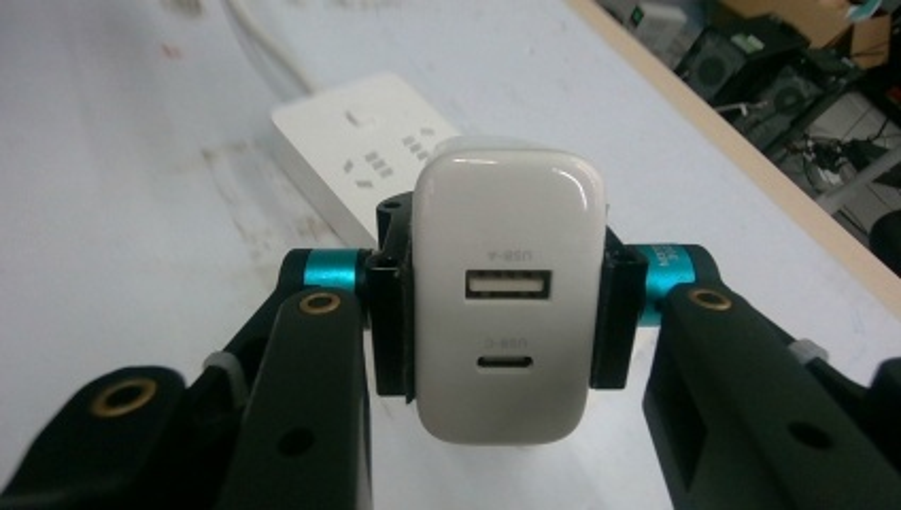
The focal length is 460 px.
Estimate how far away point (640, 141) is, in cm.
36.0
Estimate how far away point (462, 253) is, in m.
0.085
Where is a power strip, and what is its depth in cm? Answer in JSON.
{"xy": [362, 132], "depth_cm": 25.2}
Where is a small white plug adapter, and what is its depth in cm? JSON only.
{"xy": [508, 198], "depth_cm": 8.2}
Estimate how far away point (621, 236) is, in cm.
29.6
